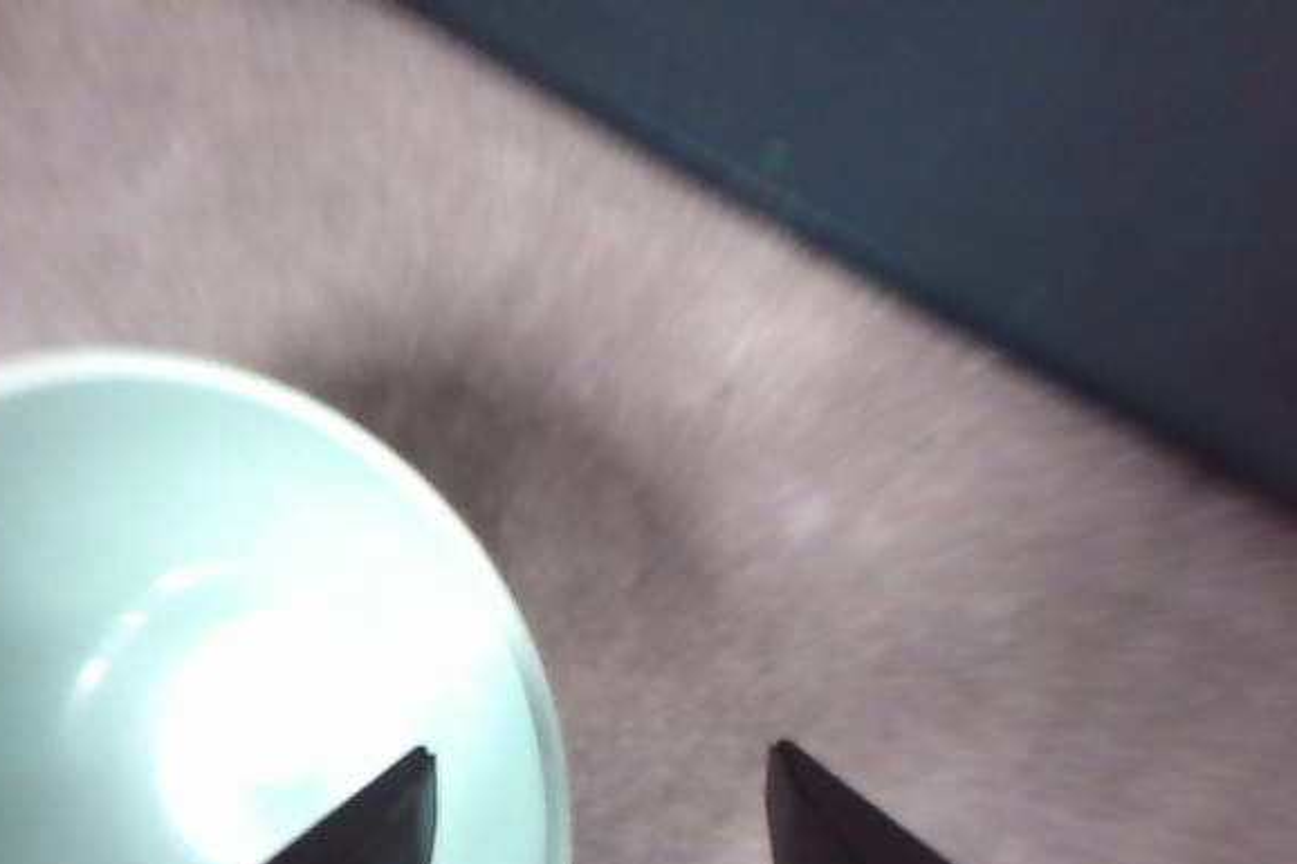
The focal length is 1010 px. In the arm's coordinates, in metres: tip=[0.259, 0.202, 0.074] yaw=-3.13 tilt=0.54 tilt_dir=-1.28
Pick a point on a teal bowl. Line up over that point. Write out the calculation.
Teal bowl: pixel (171, 607)
Where the gripper would land: (650, 751)
Gap right in the picture ≈ -0.081 m
Gap up in the picture ≈ 0.024 m
Picture right, in the arm's axes = (cos(yaw), sin(yaw)) = (cos(-3.13), sin(-3.13)) = (-1.000, -0.012)
Picture up, in the arm's axes = (-sin(yaw), cos(yaw)) = (0.012, -1.000)
Move = gap right × picture right + gap up × picture up = -0.081 × (-1.000, -0.012) + 0.024 × (0.012, -1.000) = (0.081, -0.023) m
New position = tip + move = (0.259, 0.202) + (0.081, -0.023) = (0.340, 0.179) m
Distance to move = √(0.081² + (-0.023)²) = 0.084 m
Already lined up (within 0.02 m)? 0.084 ≥ 0.02, so no
